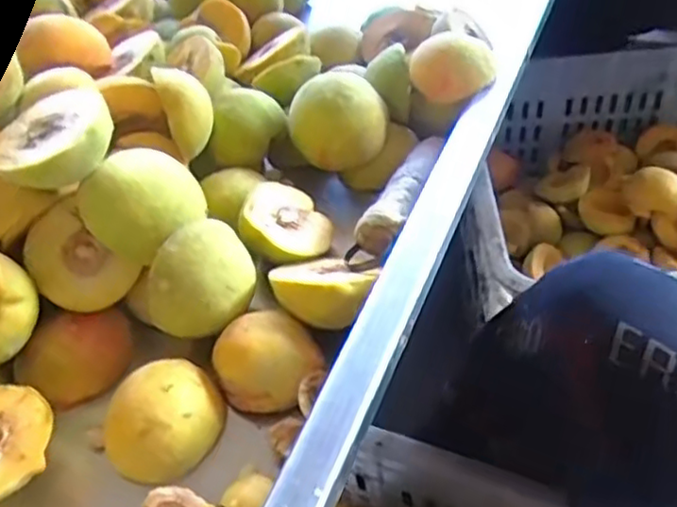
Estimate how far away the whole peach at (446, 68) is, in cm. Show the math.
Endpoints: (408, 68), (496, 68)
Real size ≈ 5.9 cm
Size in the image = 496 − 408 = 88 px
Focal length ≈ 670 px
Depth = focal length × real size / size in the image = 670 × 5.9 / 88 = 44.9 cm
